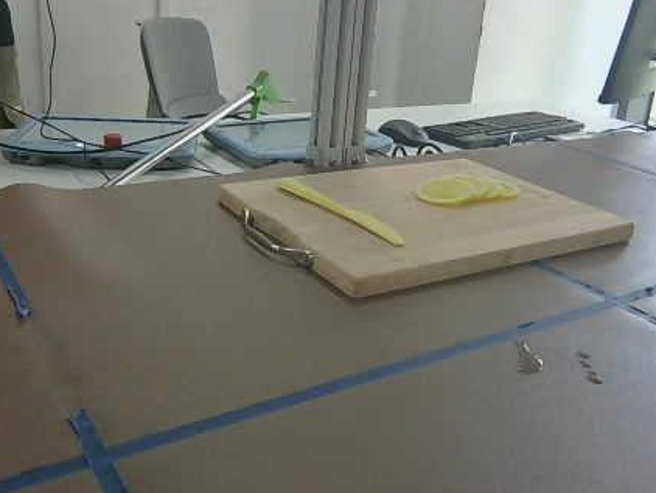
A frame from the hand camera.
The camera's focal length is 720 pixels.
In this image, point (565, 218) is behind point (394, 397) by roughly 26.8 centimetres.
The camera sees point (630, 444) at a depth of 39.4 centimetres.
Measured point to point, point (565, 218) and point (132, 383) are 44.5 centimetres apart.
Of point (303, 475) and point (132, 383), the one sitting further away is point (132, 383).
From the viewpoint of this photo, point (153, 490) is 33.2 centimetres away.
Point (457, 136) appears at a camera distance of 144.2 centimetres.
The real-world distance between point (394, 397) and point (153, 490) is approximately 14.7 centimetres.
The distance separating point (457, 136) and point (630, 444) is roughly 110.2 centimetres.
